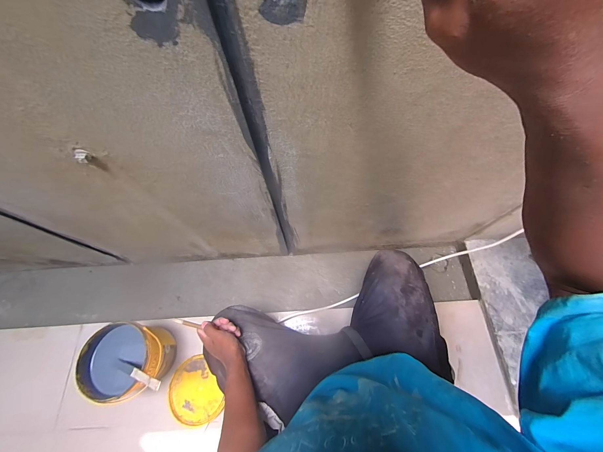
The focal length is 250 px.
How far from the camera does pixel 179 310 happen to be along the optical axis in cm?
90.4

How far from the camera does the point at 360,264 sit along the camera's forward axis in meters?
0.941

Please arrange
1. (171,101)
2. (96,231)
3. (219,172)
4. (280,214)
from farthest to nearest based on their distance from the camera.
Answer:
(96,231) → (280,214) → (219,172) → (171,101)

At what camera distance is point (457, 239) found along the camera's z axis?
873mm

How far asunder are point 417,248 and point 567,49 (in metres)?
0.894

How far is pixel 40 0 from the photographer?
224 mm

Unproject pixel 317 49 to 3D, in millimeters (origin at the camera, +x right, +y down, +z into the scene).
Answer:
(18, -191, 275)

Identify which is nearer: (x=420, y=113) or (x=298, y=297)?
(x=420, y=113)

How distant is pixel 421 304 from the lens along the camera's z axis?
0.603 meters

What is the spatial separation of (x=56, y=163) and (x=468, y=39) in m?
0.569

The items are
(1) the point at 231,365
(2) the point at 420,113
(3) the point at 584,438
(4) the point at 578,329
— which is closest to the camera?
(3) the point at 584,438

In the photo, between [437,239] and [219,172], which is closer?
[219,172]

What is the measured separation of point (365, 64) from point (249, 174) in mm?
267

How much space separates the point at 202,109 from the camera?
0.338m

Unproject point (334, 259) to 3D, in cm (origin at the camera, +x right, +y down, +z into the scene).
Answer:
(12.3, 12.6, 95.2)

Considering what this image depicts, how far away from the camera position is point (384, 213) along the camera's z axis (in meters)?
0.660

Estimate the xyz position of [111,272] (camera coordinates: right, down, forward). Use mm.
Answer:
(-713, 174, 954)

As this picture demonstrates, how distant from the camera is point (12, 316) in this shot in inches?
35.95

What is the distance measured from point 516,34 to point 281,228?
637mm

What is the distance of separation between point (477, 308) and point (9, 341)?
4.914 ft

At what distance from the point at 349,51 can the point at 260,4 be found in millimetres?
102

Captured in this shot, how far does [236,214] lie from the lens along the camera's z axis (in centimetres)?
62.9
